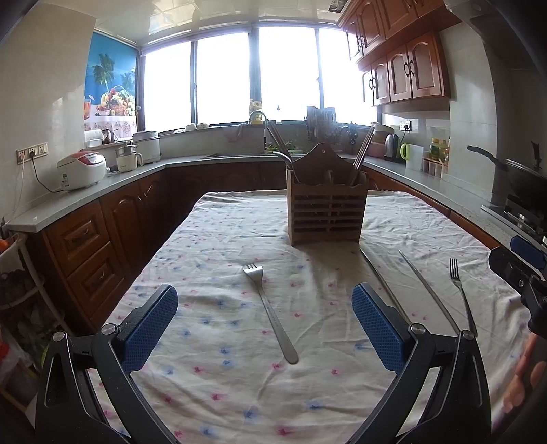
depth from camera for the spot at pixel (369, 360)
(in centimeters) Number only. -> 16.3
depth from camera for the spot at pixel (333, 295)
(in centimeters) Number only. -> 26.1
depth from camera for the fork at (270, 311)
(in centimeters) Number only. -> 24.1
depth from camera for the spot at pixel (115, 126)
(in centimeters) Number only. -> 151.2
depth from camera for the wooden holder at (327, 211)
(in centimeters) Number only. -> 36.5
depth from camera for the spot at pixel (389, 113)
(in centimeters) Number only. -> 159.9
